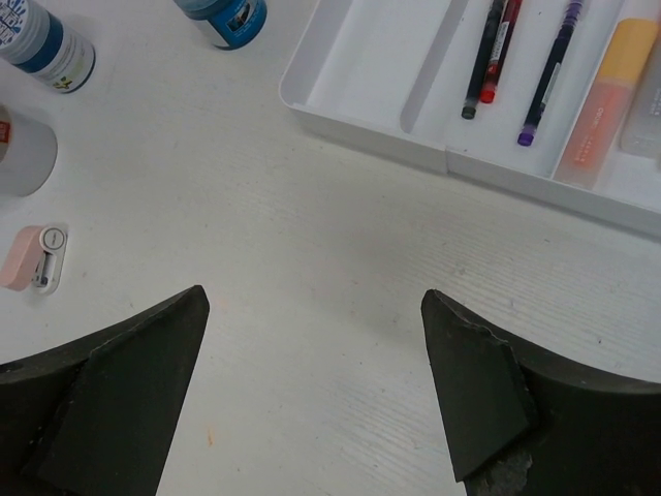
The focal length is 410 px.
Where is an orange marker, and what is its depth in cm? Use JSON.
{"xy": [604, 99], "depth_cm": 24.9}
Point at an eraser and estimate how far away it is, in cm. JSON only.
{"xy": [32, 258], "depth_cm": 37.0}
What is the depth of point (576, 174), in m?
0.25
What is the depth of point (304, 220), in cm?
32.1
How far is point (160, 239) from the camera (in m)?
0.36
